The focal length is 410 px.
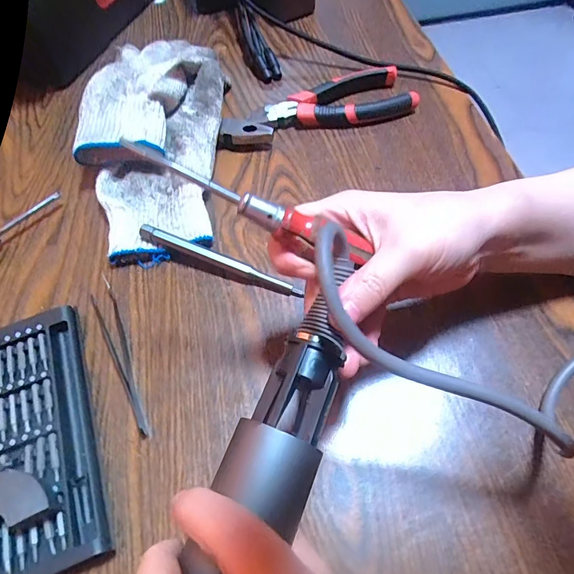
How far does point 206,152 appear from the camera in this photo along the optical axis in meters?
0.350

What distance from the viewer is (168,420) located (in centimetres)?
25.8

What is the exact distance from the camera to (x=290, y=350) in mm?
183

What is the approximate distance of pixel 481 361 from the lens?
271 millimetres

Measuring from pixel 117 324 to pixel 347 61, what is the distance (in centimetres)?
35.5

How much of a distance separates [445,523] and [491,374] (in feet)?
0.313

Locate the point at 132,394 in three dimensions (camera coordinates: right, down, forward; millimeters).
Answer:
(-100, 70, 267)

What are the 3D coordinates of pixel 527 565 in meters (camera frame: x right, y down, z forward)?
(0.124, 0.144, 0.213)

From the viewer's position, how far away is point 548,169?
1577mm

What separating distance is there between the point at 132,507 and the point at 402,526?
0.150 metres

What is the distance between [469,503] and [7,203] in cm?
41.0

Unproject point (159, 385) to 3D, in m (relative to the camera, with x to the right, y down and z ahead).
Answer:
(-0.084, 0.064, 0.270)

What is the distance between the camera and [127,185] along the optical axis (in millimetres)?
345

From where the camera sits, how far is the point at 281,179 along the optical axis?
360 millimetres

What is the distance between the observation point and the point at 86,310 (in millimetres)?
297

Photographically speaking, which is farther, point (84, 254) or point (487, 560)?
point (84, 254)

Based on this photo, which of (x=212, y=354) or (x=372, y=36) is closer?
(x=212, y=354)

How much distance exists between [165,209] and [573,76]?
1.667 m

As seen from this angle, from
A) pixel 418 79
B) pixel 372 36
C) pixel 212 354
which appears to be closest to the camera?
pixel 212 354

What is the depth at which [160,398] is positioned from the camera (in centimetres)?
26.5

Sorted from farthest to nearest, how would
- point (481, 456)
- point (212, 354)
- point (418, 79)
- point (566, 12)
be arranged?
1. point (566, 12)
2. point (418, 79)
3. point (212, 354)
4. point (481, 456)

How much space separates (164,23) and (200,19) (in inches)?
1.79
